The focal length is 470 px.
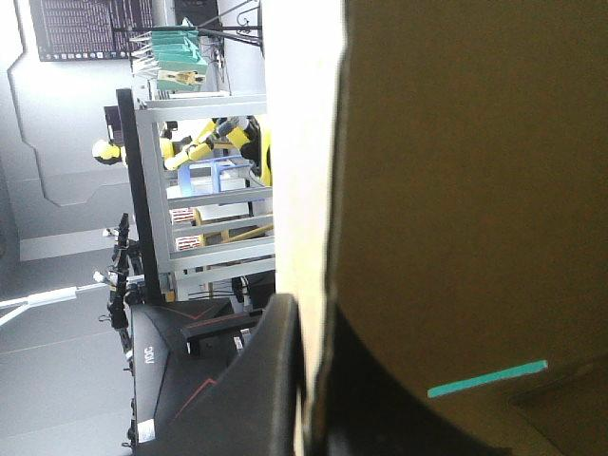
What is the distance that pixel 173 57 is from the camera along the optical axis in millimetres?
3692

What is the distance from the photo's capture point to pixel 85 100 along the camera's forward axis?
429.3cm

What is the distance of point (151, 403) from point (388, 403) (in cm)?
296.5

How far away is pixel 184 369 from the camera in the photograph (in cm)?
305.8

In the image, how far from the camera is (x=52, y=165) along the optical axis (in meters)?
4.35

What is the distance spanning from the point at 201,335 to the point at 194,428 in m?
3.63

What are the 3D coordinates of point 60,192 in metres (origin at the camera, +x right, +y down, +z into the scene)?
(-2.257, -0.116, 4.463)

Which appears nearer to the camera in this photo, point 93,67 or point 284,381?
point 284,381

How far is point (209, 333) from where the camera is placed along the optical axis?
11.577ft

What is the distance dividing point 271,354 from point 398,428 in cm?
2.9

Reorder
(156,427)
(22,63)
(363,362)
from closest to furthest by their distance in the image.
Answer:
1. (363,362)
2. (156,427)
3. (22,63)

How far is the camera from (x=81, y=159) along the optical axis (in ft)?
14.51

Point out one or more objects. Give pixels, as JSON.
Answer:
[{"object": "board", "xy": [457, 189]}]

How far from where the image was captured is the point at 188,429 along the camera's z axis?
0.209ft

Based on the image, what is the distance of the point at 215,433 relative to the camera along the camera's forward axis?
62mm

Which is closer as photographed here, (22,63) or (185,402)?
(185,402)

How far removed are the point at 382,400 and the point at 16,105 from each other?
189.31 inches

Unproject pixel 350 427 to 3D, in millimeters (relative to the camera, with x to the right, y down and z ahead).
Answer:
(7, 30, 64)
